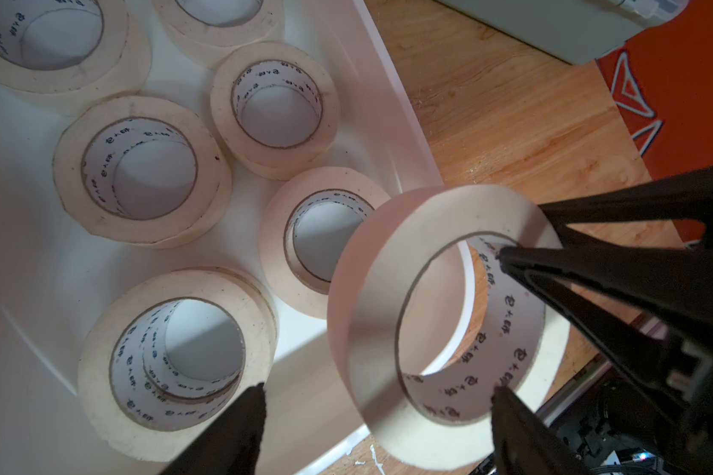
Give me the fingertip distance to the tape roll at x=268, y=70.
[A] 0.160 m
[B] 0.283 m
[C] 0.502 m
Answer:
B
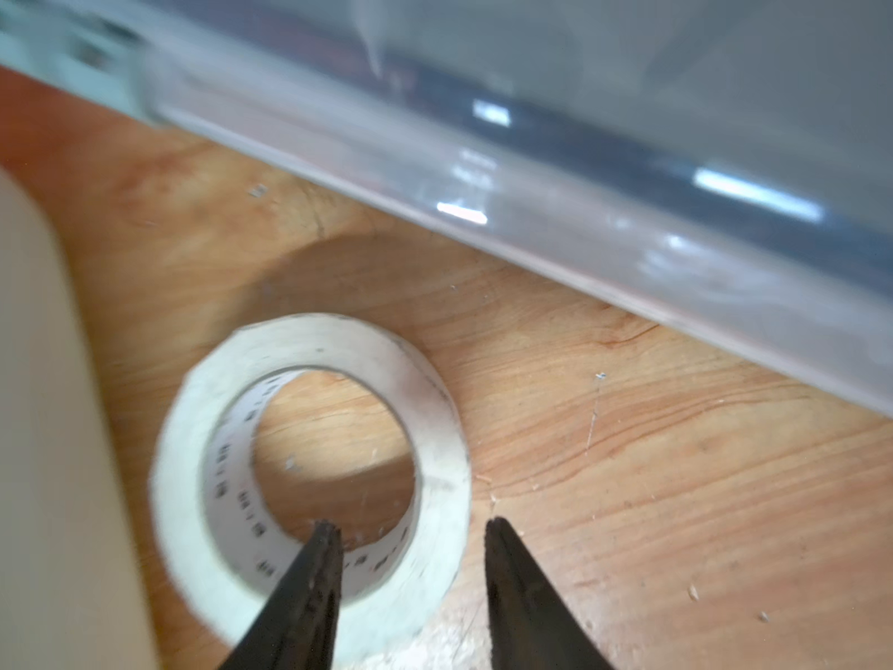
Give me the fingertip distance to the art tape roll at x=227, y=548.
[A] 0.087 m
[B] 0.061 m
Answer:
A
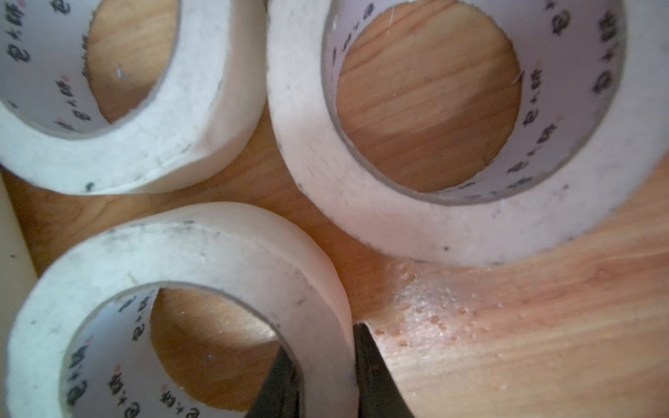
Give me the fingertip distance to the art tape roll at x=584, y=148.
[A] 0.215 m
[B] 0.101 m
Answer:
B
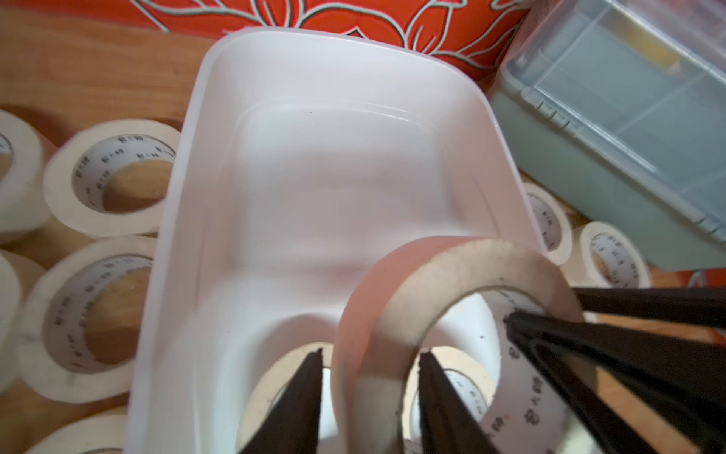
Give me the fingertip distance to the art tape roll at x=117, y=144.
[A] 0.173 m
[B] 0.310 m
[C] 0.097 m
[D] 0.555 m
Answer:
B
